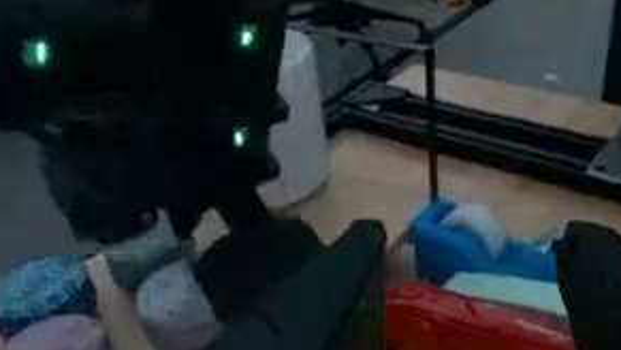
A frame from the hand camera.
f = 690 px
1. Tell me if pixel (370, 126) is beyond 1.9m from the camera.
No.
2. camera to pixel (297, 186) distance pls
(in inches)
About 22.6in.
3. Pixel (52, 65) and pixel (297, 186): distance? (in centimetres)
About 31.3cm.
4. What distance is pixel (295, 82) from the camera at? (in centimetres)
About 54.2cm.
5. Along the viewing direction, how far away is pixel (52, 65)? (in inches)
About 11.0in.
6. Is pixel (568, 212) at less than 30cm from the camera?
No.
